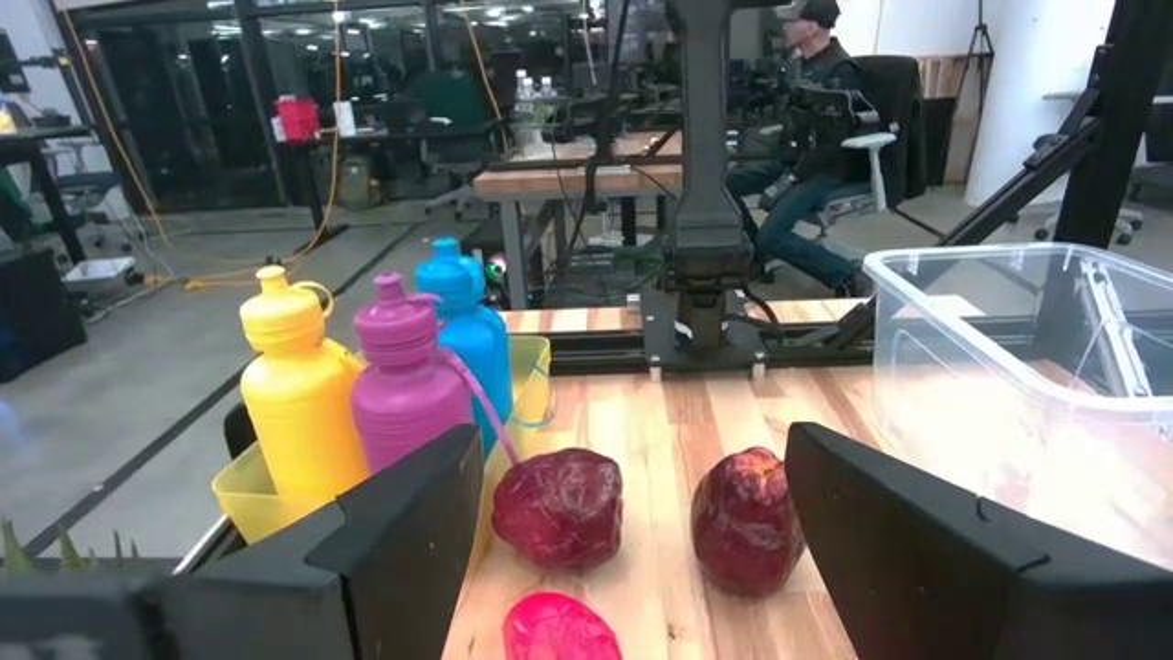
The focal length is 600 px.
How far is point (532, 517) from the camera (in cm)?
37.2
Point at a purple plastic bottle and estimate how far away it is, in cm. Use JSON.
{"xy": [413, 393], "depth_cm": 35.0}
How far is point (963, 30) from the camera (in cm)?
390.3
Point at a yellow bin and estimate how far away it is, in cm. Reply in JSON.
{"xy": [259, 510], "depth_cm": 39.1}
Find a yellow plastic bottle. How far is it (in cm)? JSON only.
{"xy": [303, 373], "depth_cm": 37.7}
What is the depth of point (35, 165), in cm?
340.8
